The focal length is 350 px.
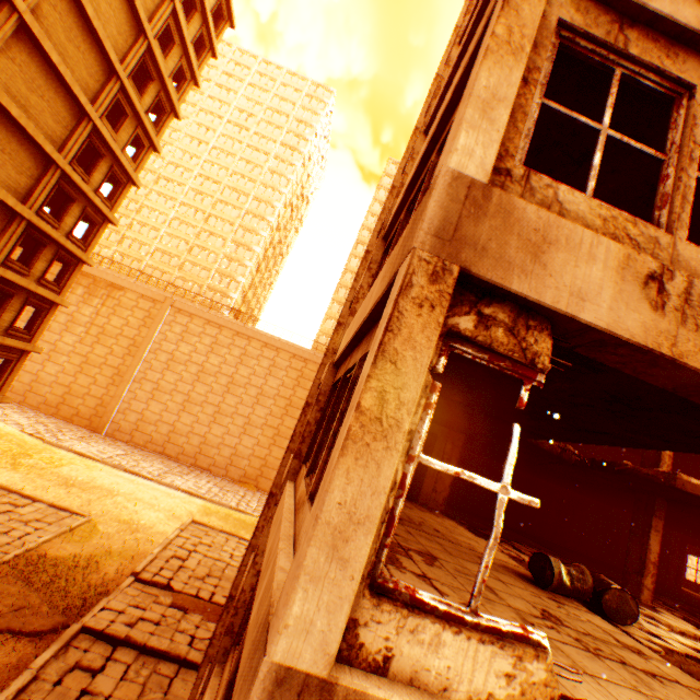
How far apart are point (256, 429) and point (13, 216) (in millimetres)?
32853

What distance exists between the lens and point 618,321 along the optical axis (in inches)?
92.2

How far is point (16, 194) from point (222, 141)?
54860 millimetres

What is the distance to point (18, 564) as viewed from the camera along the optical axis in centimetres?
1658

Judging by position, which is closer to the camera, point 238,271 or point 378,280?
point 378,280

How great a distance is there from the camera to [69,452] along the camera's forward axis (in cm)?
3192

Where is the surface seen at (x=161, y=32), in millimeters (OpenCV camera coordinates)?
(-10983, -18497, 20375)

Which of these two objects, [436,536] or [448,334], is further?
[436,536]

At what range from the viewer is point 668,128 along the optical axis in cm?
305

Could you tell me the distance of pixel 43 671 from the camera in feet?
37.9

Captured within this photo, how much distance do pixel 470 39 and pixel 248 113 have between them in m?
71.2

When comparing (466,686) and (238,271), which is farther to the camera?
(238,271)

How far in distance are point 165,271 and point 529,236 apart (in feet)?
206

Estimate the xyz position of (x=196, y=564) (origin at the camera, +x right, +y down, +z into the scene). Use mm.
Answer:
(-9604, 13433, 21875)

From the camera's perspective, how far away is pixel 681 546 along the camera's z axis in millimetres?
18062

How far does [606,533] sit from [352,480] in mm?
22013

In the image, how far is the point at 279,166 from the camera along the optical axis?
205 feet

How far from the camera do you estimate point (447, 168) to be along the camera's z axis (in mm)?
2365

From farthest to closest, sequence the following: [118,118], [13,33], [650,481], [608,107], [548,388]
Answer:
1. [118,118]
2. [13,33]
3. [650,481]
4. [548,388]
5. [608,107]

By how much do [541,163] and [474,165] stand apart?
11.4 ft

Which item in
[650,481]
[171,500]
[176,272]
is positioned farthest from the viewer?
[176,272]

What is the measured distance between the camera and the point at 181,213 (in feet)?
190

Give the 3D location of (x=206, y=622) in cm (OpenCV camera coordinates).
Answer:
(-700, 1328, 1703)
